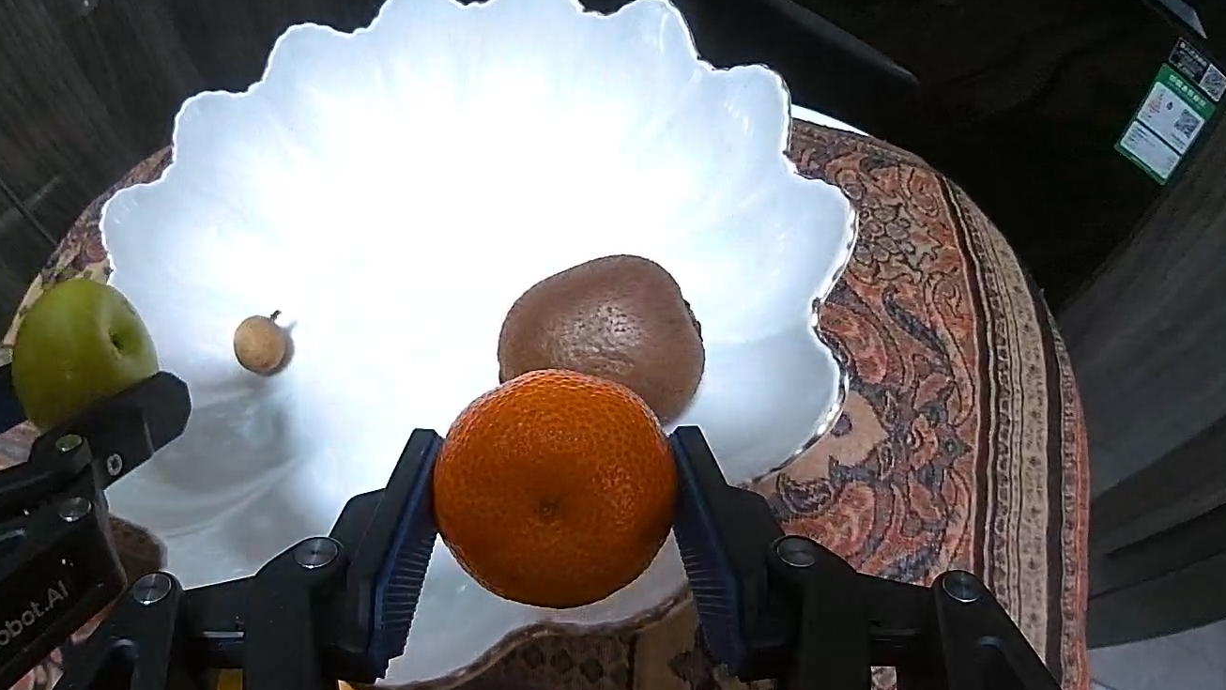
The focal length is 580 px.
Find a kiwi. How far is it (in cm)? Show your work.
Pixel: (616, 318)
Edges: (514, 305), (704, 352)
Apparent size = sqrt((704 - 514)**2 + (352 - 305)**2) = 196 px
Real size ~ 6.0 cm
Distance from the camera = focal length * real size / apparent size = 580 * 6.0 / 196 = 17.8 cm
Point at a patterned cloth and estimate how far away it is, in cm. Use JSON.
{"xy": [955, 454], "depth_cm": 17.8}
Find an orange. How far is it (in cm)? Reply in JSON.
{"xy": [553, 484], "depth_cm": 9.3}
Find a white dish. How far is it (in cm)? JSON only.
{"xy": [406, 170], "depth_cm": 26.3}
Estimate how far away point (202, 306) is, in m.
0.216
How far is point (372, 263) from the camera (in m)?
0.243
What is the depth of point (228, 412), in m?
0.201
